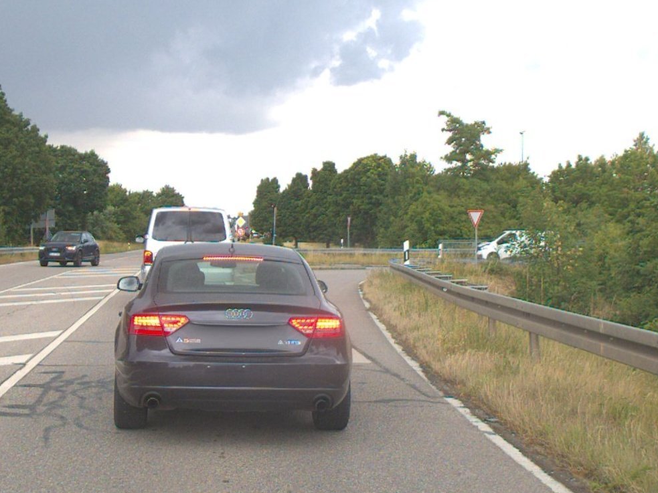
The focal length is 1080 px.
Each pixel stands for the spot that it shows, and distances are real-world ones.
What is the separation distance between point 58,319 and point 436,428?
36.6 ft

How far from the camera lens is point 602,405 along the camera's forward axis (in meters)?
8.57

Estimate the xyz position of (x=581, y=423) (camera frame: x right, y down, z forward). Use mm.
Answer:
(1753, 1180, 7799)

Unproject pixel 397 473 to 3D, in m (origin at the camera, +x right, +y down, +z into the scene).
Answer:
(0.44, 1.39, 7.04)

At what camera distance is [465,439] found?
8170 mm

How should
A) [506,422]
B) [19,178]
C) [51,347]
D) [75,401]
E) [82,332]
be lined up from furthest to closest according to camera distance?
1. [19,178]
2. [82,332]
3. [51,347]
4. [75,401]
5. [506,422]

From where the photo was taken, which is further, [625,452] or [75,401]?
[75,401]

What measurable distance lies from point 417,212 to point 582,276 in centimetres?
3419

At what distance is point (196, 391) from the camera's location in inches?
295

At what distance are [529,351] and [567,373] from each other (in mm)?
1421

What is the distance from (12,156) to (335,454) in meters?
66.2

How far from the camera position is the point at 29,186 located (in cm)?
7005

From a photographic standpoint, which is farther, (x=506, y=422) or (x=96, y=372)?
(x=96, y=372)

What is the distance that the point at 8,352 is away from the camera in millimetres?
13246

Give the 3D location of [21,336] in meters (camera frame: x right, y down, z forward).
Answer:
(-4.42, 1.24, 15.26)

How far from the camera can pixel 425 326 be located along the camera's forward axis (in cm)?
1586

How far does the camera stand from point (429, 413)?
30.8 feet

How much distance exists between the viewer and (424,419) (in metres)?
9.07

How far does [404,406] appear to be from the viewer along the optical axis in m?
9.69

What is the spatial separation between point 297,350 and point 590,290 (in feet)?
112

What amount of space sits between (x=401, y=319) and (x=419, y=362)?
4804 millimetres

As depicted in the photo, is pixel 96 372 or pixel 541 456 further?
pixel 96 372

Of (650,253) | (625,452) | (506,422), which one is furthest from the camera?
(650,253)
